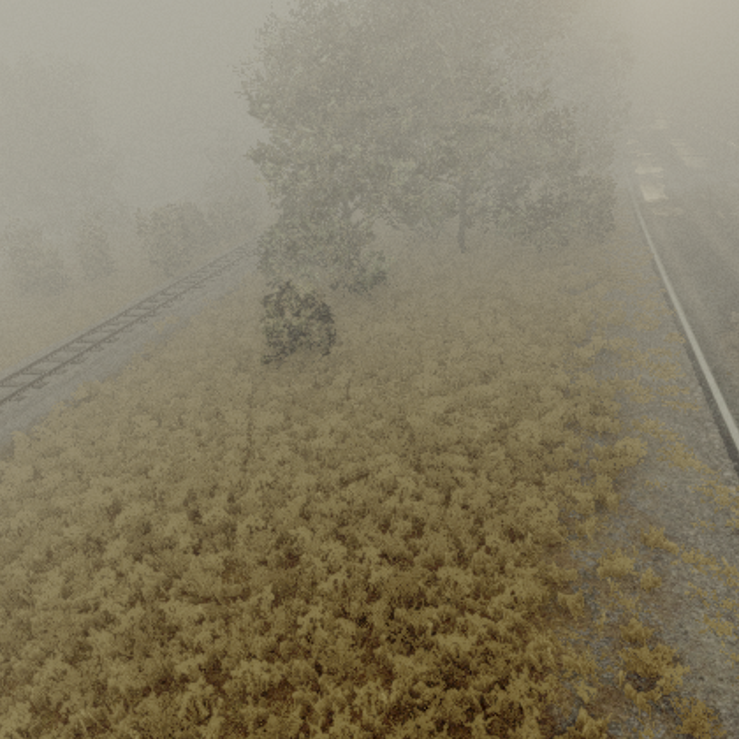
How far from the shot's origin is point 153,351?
22.8 metres

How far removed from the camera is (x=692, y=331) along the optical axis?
18816 millimetres

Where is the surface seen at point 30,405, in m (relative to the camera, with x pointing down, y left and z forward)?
(1.26, 11.80, 18.79)

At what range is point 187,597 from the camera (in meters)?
10.9

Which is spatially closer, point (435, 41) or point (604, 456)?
point (604, 456)

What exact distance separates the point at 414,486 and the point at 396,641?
398 centimetres

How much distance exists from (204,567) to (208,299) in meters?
19.0

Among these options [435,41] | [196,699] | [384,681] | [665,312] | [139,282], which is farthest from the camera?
[139,282]

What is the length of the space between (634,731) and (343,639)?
423 cm

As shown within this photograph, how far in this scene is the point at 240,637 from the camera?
33.2 feet

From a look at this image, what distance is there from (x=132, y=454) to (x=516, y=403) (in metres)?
10.8

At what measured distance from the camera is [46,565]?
39.8 ft

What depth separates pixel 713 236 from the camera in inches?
1086

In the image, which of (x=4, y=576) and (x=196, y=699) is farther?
(x=4, y=576)

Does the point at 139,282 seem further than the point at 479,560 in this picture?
Yes

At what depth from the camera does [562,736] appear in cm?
805

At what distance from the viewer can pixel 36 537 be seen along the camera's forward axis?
12.6 meters

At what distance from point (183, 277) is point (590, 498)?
25.9 meters

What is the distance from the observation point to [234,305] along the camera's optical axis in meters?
27.6

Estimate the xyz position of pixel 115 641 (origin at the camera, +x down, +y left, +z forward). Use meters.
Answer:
(4.92, 4.61, 9.86)

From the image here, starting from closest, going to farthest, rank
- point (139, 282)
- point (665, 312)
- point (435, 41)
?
1. point (665, 312)
2. point (435, 41)
3. point (139, 282)
